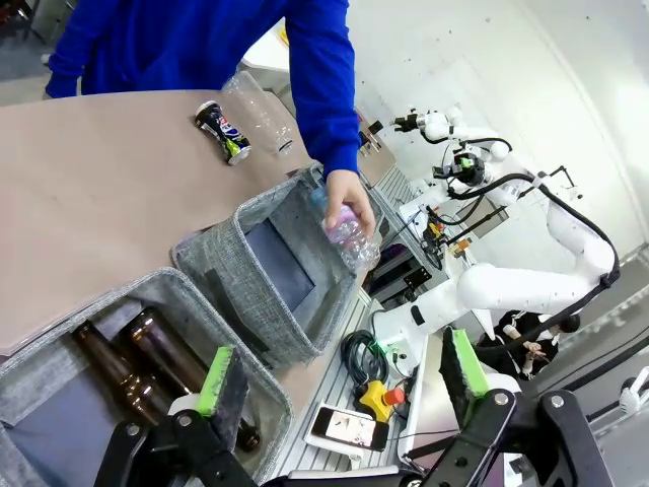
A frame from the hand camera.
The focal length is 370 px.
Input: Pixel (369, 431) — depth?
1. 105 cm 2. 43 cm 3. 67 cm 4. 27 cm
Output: 3
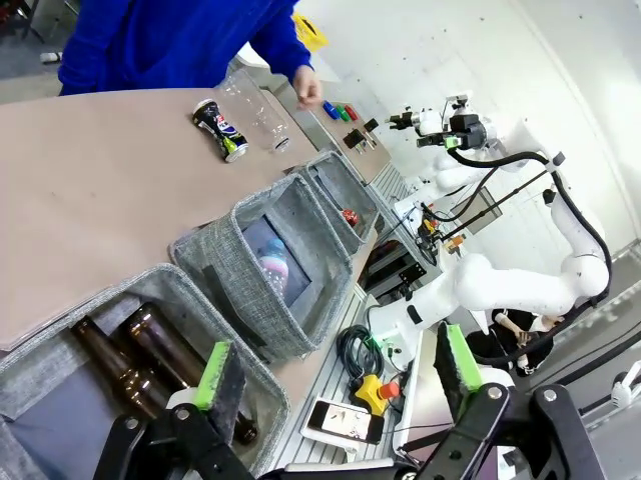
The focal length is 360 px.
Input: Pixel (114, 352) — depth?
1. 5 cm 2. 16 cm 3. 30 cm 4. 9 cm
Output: 3
